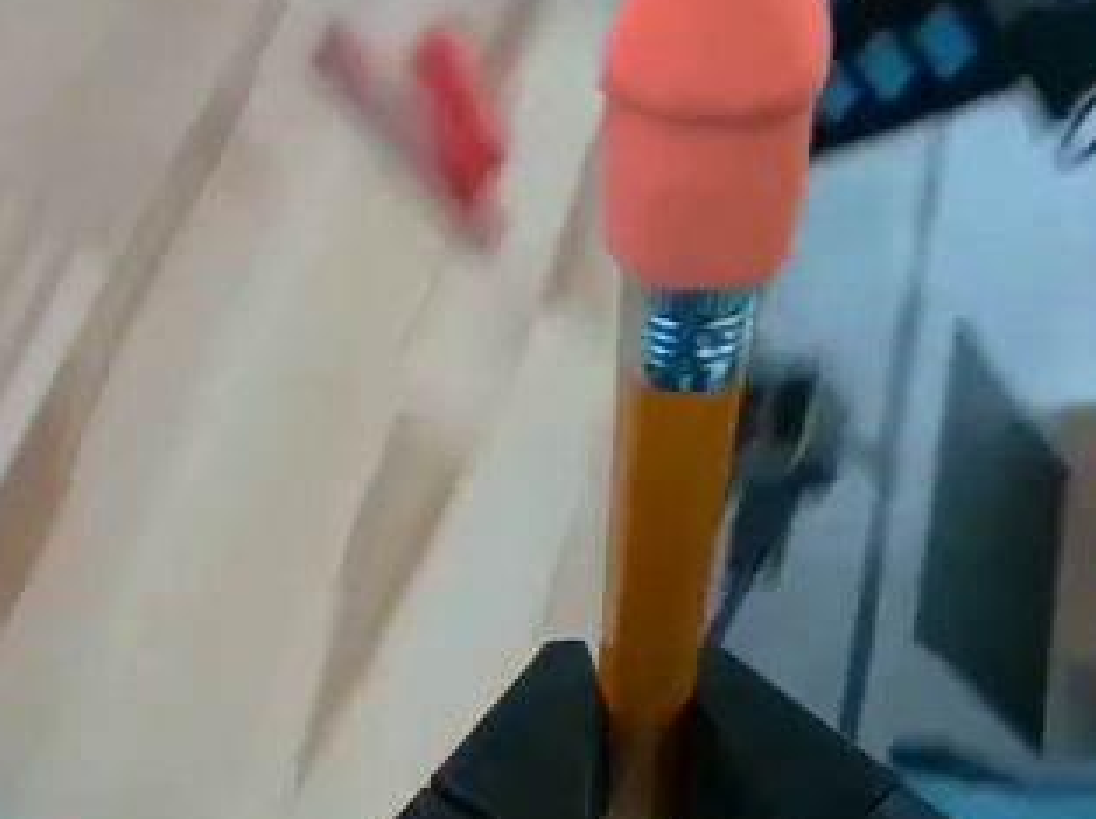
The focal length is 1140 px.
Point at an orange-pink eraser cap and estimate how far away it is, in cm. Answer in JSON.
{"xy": [719, 50], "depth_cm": 6.6}
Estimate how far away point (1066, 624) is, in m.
2.845
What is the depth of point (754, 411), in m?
0.447
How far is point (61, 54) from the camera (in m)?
0.289
